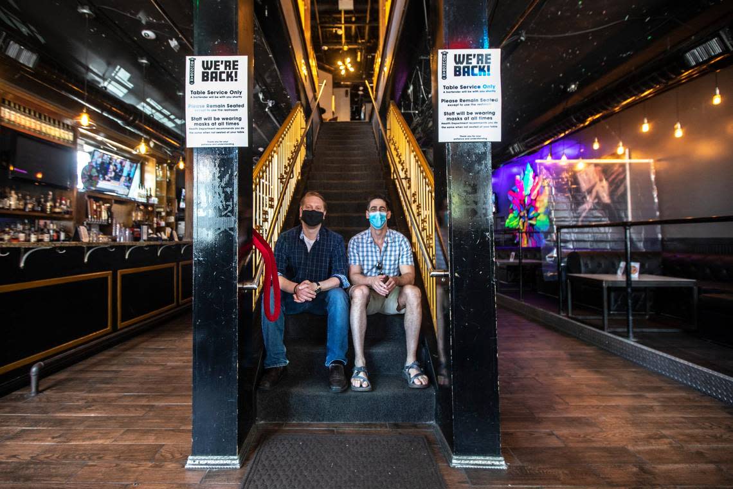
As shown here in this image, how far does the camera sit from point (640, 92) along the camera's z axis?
517cm

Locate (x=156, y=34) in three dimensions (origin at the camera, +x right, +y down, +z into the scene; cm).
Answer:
(-287, -287, 466)

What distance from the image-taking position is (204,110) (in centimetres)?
178

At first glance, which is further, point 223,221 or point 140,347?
point 140,347

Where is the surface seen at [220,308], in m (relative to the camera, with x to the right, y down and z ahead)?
(-0.75, 0.33, 1.76)

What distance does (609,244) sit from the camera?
6.60 m

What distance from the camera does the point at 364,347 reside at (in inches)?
94.3

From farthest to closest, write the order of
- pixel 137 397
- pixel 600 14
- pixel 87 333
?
pixel 600 14 > pixel 87 333 > pixel 137 397

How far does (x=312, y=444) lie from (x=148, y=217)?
8646 mm

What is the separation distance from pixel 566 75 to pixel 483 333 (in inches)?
260

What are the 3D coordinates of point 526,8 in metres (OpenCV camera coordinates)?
(2.06, -3.03, 4.39)

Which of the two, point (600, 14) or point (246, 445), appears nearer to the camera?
point (246, 445)

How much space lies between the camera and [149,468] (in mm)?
1696

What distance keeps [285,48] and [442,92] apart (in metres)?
4.42

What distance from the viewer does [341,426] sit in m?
2.07

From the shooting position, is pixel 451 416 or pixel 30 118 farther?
pixel 30 118

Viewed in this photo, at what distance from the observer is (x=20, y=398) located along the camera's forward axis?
2.45m

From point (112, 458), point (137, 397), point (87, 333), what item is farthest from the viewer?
point (87, 333)

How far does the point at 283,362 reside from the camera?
2215 mm

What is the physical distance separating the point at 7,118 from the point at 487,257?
6858mm

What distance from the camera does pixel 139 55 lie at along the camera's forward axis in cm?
511

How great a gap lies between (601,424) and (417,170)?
2.33m

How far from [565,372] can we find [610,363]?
0.57 metres
